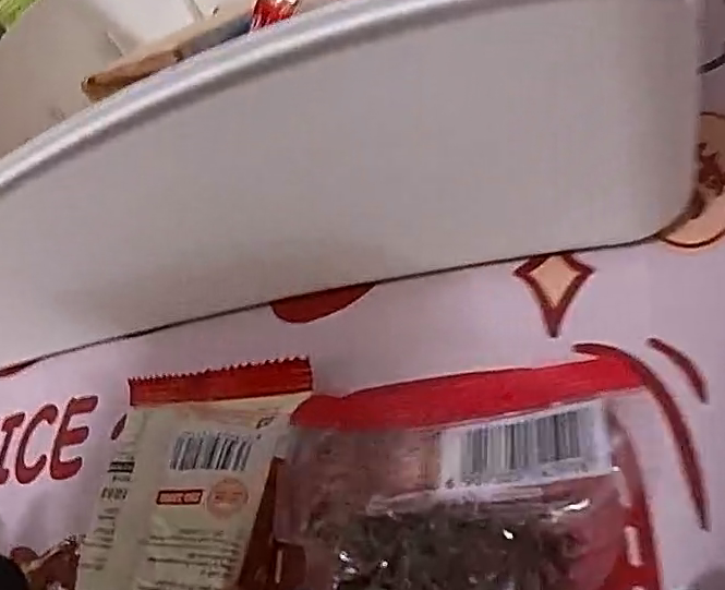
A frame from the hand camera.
> distance from camera to the white bin at (x=327, y=159)?
(a) 42.9 cm
(b) 15.0 cm
(c) 72.6 cm
(d) 25.4 cm
b
> Checking: how far is the white bin at (x=327, y=159) from the beige packet at (x=185, y=530)?
(a) 16.4 cm
(b) 9.4 cm
b
> how about the beige packet at (x=185, y=530), is it farther than 22 cm from the camera
(a) Yes
(b) No
b
> At what distance from the camera does point (x=604, y=73) appear?
(a) 11.9 cm
(b) 38.6 cm
(c) 21.4 cm
a
